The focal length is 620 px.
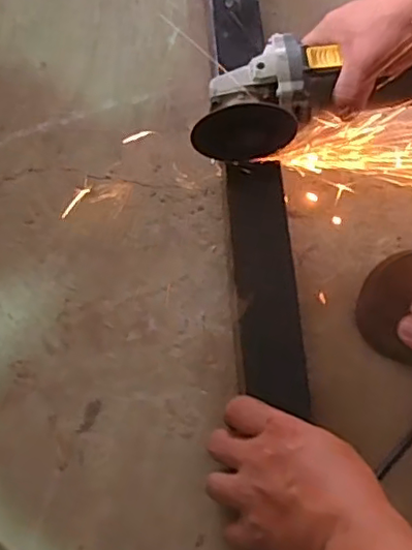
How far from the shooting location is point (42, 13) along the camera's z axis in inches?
25.52

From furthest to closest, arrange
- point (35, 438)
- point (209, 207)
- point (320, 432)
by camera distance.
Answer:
point (209, 207) → point (35, 438) → point (320, 432)

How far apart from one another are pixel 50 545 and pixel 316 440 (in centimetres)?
22.6

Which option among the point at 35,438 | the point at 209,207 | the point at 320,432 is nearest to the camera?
the point at 320,432

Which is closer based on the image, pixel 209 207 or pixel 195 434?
pixel 195 434

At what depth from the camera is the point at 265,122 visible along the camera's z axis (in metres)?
0.496

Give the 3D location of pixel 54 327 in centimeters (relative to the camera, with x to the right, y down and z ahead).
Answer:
(-13.5, 4.5, 55.8)

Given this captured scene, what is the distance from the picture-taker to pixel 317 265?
58.7 cm

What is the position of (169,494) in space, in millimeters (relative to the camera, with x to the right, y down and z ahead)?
(-30, 173, 531)

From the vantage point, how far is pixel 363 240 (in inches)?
23.31

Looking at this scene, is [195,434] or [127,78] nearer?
[195,434]

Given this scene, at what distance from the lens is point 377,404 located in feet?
1.791

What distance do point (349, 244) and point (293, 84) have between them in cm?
17.2

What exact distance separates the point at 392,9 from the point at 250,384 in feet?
1.000

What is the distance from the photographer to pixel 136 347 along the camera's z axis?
55.8 cm

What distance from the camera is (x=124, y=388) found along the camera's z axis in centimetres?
55.0

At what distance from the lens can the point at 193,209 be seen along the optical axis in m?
0.597

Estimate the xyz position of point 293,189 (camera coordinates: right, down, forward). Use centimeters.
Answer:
(8.4, -8.3, 59.9)

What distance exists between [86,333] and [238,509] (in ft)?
0.626

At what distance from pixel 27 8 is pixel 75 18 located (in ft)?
0.183

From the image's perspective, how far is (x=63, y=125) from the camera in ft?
1.995

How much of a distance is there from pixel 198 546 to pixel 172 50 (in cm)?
46.1

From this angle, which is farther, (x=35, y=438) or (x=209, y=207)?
(x=209, y=207)
